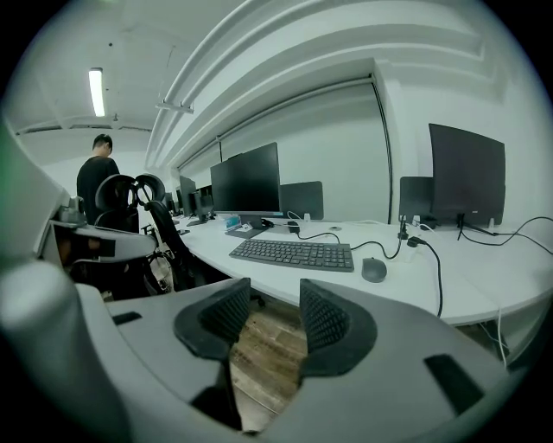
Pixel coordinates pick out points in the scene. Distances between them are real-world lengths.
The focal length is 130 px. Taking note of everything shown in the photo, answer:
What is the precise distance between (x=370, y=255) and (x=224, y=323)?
440mm

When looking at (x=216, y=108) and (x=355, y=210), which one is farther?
(x=216, y=108)

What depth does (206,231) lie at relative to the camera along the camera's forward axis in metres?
0.85

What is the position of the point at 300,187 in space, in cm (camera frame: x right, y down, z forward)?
(14.3, -18.5, 78.2)

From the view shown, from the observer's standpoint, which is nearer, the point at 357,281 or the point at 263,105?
the point at 357,281

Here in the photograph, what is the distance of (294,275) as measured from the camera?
0.33 m

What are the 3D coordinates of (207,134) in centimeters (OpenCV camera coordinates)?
(-87.4, -105.1, 138.2)

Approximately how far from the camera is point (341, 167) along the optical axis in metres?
0.86

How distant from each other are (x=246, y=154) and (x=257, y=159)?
3.31 inches

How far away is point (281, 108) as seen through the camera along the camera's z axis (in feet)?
3.21

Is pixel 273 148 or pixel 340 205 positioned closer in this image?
pixel 273 148

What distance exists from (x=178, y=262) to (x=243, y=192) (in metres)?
0.58

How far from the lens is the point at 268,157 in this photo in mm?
544

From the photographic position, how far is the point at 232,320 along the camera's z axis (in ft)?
0.27

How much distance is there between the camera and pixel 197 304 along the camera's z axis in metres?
0.06

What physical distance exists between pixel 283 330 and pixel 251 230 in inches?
30.50

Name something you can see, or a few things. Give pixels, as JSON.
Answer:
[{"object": "cable", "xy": [440, 282]}]

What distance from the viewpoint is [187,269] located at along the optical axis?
65.4 cm
